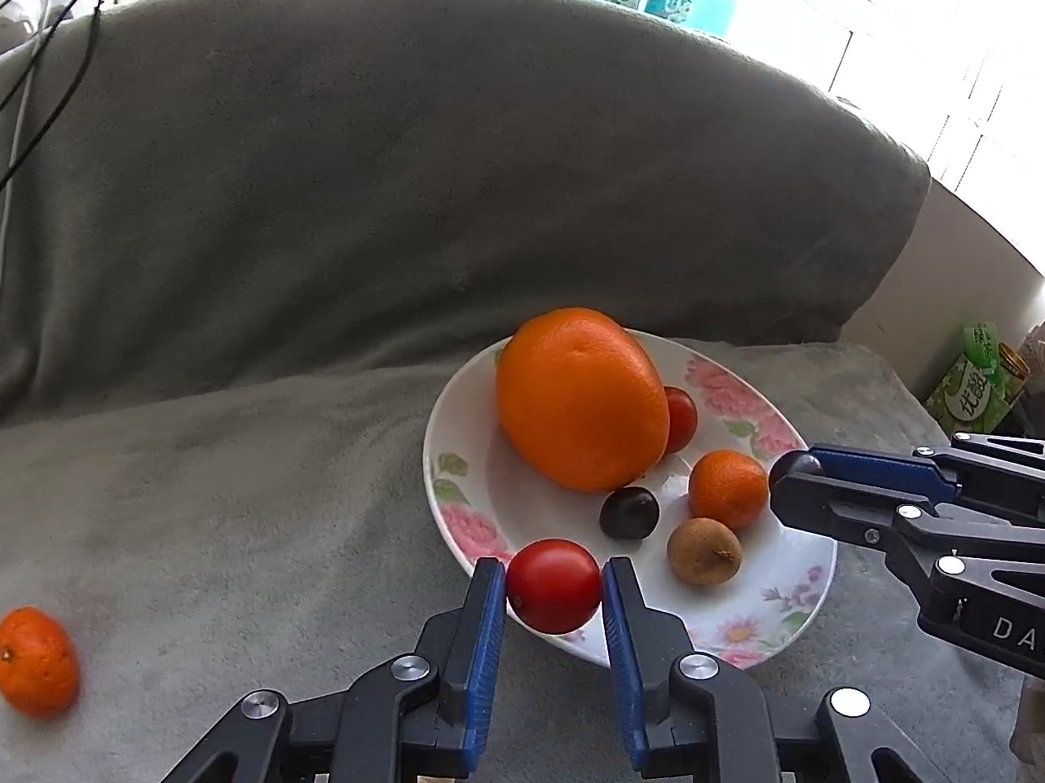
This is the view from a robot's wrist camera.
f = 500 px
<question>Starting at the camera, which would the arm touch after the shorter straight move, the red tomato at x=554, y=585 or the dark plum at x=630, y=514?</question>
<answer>the red tomato</answer>
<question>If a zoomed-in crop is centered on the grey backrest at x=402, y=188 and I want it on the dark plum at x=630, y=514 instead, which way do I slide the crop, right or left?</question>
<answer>right</answer>
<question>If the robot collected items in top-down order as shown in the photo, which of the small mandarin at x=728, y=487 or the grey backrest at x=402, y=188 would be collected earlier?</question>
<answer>the grey backrest</answer>
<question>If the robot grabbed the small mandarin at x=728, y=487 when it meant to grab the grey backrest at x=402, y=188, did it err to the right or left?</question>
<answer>right</answer>
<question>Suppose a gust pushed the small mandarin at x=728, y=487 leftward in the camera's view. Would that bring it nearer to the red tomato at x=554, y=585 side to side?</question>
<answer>yes</answer>
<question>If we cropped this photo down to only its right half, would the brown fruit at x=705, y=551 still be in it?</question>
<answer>yes</answer>
